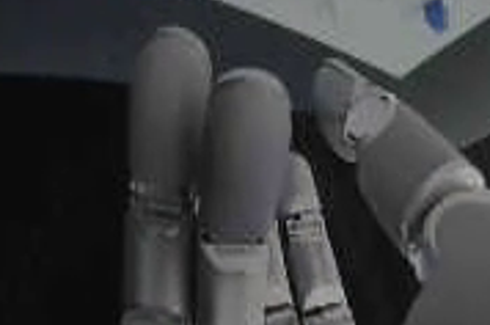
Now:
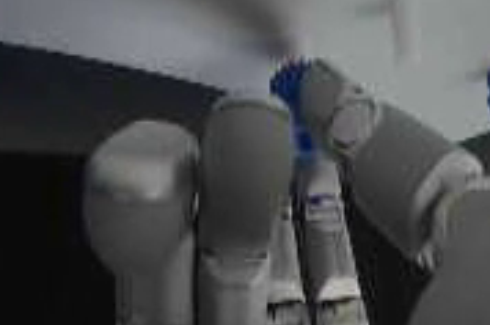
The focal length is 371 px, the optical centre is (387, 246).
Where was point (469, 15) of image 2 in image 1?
out of view
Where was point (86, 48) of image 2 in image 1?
[236, 2]
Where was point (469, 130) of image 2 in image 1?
[422, 55]
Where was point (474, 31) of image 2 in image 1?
out of view
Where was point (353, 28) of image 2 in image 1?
out of view
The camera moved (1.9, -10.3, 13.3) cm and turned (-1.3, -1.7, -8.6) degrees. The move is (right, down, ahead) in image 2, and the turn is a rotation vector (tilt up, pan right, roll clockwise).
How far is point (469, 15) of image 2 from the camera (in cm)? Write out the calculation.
In image 1: out of view, so can't triangulate
Estimated depth ≈ 11.9 cm
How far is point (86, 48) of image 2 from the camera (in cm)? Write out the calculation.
In image 1: (236, 2)
Lens distortion: too large to triangulate
Estimated depth ≈ 8.8 cm
